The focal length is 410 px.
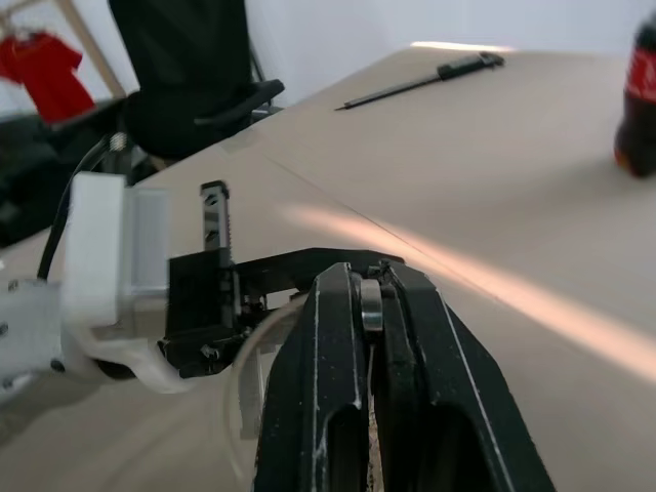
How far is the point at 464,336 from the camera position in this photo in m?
0.07

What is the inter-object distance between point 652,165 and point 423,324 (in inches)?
12.79

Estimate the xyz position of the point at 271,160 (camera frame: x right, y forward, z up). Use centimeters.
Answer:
(-6.7, 52.0, 10.9)

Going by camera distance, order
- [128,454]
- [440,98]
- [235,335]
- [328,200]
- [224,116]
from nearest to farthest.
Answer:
1. [235,335]
2. [128,454]
3. [328,200]
4. [440,98]
5. [224,116]

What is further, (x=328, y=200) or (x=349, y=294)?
(x=328, y=200)

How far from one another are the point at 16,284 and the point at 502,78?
54.0 cm

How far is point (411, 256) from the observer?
314mm

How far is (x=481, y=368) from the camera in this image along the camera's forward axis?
6.1 centimetres

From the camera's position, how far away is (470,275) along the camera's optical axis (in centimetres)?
28.3

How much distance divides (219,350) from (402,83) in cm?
51.3

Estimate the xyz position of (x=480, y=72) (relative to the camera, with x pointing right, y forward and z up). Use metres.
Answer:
(0.211, 0.539, 0.232)

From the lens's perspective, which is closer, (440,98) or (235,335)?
(235,335)

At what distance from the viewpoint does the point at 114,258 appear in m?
0.14

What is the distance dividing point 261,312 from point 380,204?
21.5 centimetres

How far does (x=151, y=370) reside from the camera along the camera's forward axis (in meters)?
0.17

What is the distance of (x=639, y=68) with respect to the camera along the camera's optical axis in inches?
10.78

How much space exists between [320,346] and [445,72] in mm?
570

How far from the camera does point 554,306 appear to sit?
0.802 feet

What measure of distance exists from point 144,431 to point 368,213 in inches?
9.65

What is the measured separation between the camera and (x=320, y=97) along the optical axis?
2.131 ft

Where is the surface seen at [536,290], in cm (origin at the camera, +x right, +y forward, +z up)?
(13.7, 25.7, -2.9)

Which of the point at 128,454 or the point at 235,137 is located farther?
the point at 235,137

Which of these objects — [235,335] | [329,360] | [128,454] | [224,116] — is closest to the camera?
[329,360]
